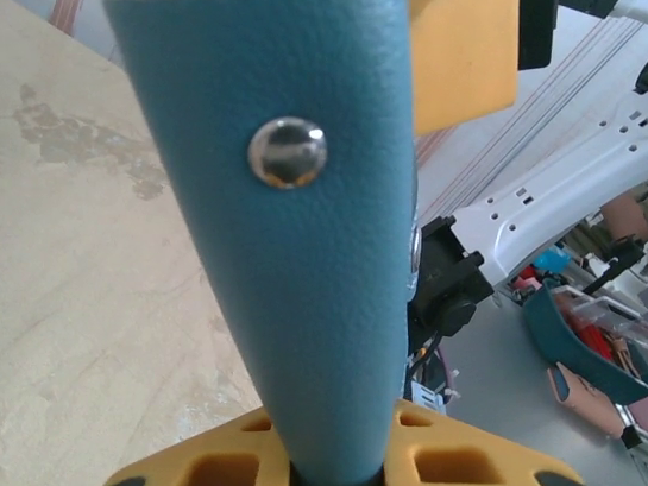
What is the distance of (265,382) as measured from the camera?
0.059 meters

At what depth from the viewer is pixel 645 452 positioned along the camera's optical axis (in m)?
0.669

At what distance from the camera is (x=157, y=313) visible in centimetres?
36.5

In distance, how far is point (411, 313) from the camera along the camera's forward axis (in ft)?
1.440

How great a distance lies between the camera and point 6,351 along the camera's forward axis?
28.1 centimetres

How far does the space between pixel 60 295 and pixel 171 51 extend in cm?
34.0

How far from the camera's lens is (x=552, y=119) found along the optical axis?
0.669 meters

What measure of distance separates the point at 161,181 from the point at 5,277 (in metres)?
0.198

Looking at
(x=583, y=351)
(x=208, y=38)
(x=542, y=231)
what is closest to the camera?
(x=208, y=38)

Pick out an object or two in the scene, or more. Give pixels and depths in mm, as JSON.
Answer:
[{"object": "holder", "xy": [294, 241], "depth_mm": 48}]

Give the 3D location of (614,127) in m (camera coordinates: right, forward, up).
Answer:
(0.245, 0.386, 0.097)

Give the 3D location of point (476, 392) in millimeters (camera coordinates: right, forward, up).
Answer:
(182, 546, -179)

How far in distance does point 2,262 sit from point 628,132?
48.9 cm

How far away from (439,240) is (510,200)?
0.237ft

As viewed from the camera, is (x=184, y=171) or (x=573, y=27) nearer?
(x=184, y=171)

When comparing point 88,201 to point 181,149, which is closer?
point 181,149

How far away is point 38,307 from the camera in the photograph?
1.024ft

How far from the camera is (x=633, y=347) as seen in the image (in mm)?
784
